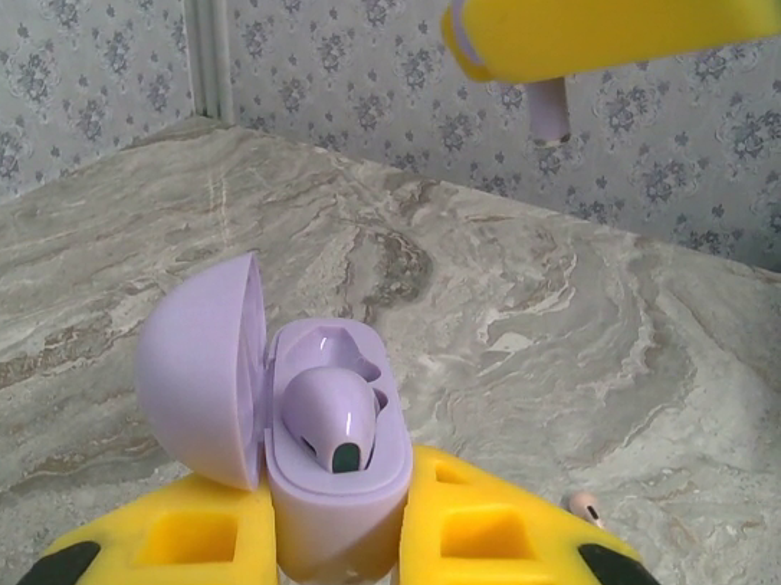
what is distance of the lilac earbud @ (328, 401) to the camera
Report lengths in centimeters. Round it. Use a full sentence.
The lilac earbud @ (328, 401) lies at roughly 8 centimeters from the camera.
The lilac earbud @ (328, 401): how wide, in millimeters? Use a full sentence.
Edge to edge, the lilac earbud @ (328, 401) spans 14 millimeters.
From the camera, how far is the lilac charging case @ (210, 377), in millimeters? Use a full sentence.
In this image, the depth of the lilac charging case @ (210, 377) is roughly 72 millimeters.
